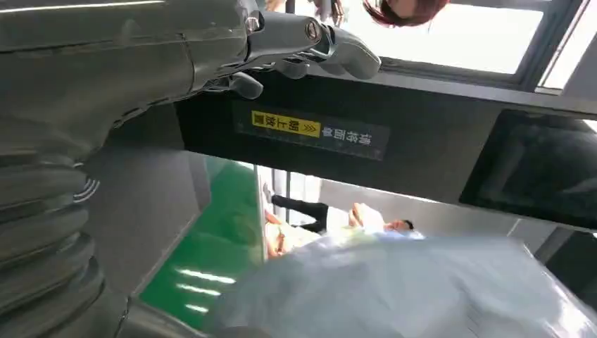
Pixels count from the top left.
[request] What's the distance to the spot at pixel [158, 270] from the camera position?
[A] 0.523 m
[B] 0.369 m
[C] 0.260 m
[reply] B
